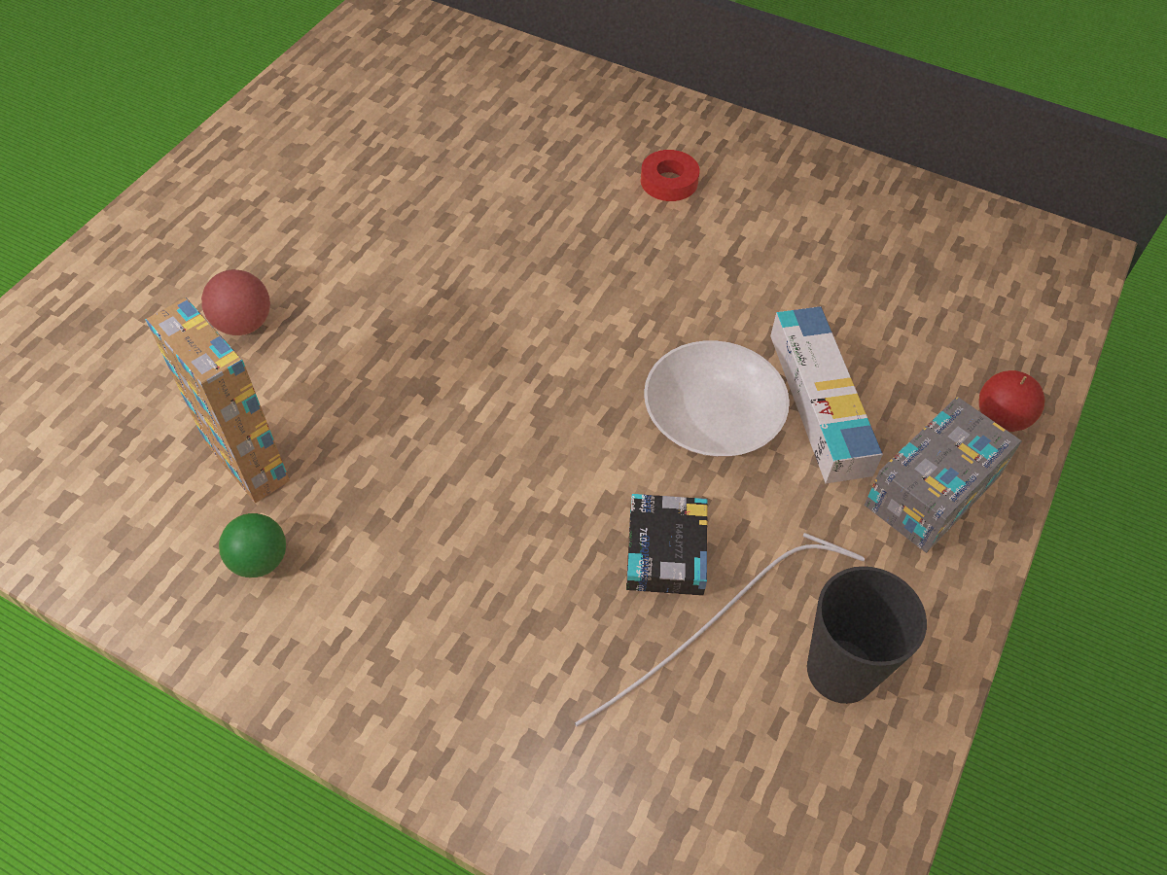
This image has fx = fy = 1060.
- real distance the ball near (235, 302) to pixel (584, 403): 0.363 m
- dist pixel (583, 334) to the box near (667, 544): 0.279 m
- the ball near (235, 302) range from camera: 1.060 m
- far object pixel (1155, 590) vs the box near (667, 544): pixel (1155, 590)
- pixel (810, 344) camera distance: 1.065 m
